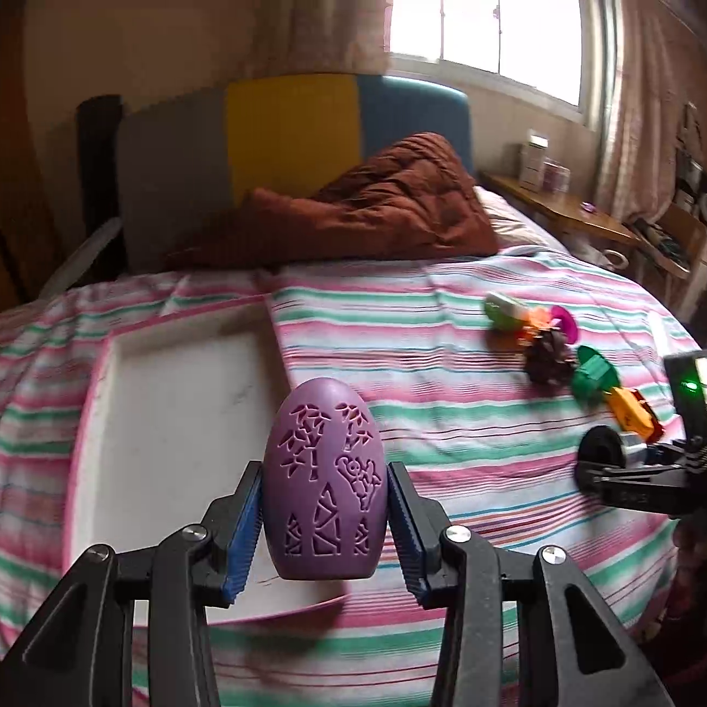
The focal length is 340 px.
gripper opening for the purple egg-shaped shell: 1.5 inches.
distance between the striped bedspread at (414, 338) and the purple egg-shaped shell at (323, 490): 11.3 inches.
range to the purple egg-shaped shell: 3.6 inches.
